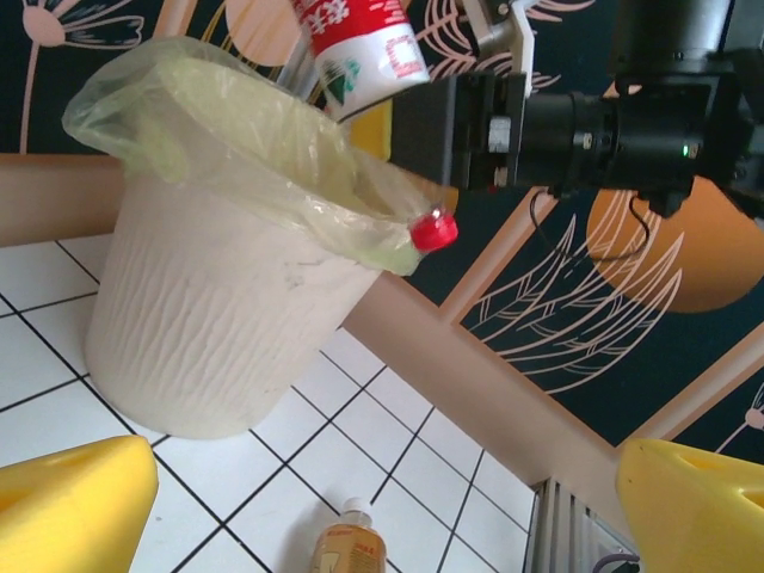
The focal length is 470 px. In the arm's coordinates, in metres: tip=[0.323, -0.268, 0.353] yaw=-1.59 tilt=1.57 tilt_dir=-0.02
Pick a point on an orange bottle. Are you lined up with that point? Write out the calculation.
Orange bottle: pixel (349, 547)
Spot straight below the gripper: below the image
Gap right in the image ≈ 0.132 m
Gap up in the image ≈ 0.193 m
Image right, in the arm's axes = (cos(yaw), sin(yaw)) = (cos(-1.59), sin(-1.59)) = (-0.019, -1.000)
Image up, in the arm's axes = (-sin(yaw), cos(yaw)) = (1.000, -0.019)
Move = gap right × image right + gap up × image up = 0.132 × (-0.019, -1.000) + 0.193 × (1.000, -0.019) = (0.190, -0.136) m
Target = tip + move = (0.323, -0.268) + (0.190, -0.136) = (0.513, -0.404) m
Length of the move = √(0.190² + (-0.136)²) = 0.234 m
Lined up (within 0.02 m)? 0.234 ≥ 0.02, so no
